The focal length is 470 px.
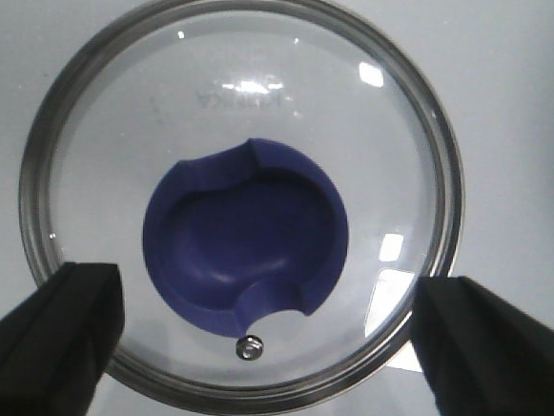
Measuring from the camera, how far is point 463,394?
8.0cm

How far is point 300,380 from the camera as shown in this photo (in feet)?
0.688

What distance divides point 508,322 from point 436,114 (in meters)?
0.127

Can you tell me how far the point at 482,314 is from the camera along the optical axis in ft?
0.301

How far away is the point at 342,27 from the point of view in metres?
0.189

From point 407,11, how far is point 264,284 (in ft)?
0.416

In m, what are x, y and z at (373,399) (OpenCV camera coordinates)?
(0.043, 0.085, 0.214)

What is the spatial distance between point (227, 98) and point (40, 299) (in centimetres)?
12.1

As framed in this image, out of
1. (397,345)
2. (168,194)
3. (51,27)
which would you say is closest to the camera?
(168,194)

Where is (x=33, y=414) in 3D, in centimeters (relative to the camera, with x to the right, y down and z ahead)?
(-3.5, 2.9, 6.8)

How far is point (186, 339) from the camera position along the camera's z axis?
0.206 m

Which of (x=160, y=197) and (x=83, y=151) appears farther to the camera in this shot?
(x=83, y=151)

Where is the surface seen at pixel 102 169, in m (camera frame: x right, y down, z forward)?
(-0.072, -0.016, 0.192)

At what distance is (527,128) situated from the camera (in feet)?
0.655

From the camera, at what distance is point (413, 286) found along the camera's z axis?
0.208m

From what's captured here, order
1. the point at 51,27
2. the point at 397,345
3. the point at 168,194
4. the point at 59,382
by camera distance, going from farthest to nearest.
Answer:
the point at 397,345, the point at 51,27, the point at 168,194, the point at 59,382

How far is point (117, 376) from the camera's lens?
7.67 inches

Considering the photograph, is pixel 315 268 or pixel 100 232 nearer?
pixel 315 268

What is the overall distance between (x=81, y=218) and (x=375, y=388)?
148 mm

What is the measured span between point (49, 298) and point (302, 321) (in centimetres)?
13.3

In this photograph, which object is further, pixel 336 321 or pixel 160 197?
pixel 336 321

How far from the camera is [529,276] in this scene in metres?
0.209

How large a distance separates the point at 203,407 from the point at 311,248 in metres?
0.100
